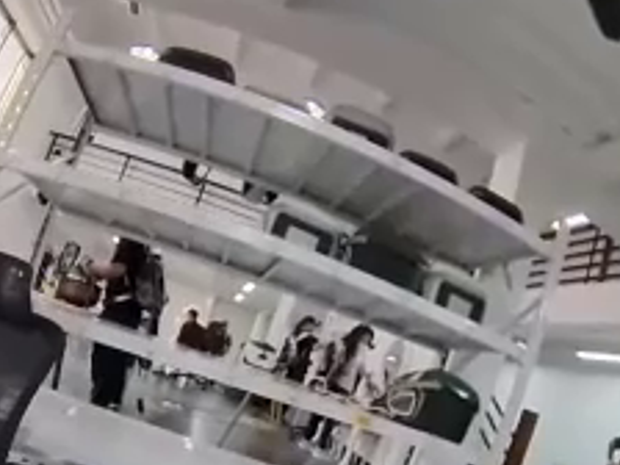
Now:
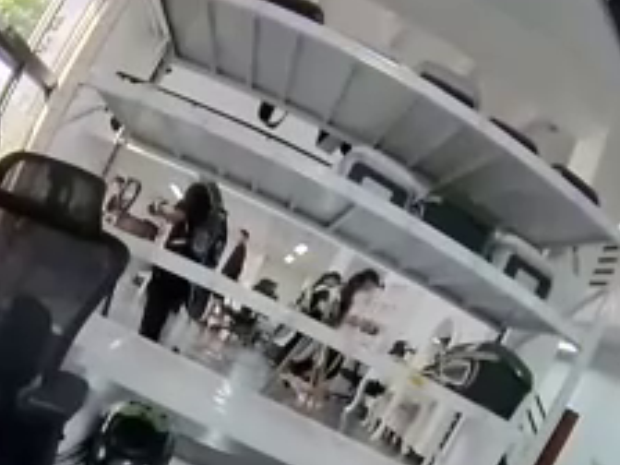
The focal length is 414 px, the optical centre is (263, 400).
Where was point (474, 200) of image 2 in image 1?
[400, 232]
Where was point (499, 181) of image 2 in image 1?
[422, 212]
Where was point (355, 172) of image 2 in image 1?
[279, 224]
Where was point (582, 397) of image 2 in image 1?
[535, 396]
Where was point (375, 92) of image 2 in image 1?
[290, 143]
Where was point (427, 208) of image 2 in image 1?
[354, 250]
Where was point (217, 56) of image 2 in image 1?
[135, 122]
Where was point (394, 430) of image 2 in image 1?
[361, 455]
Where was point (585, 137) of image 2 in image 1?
[503, 151]
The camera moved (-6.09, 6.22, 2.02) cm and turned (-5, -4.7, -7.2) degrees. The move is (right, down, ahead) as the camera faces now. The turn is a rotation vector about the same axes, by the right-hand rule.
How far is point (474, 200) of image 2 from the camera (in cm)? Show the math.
In image 1: (400, 232)
Lens distortion: too large to triangulate
Depth ≈ 166.0 cm
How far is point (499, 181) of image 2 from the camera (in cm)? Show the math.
In image 1: (422, 212)
Lens distortion: too large to triangulate
Depth ≈ 137.2 cm
